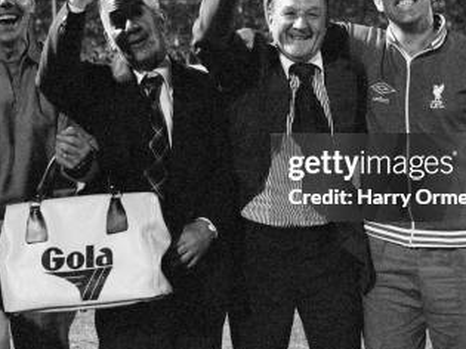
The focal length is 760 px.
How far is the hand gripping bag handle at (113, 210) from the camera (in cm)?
255.3
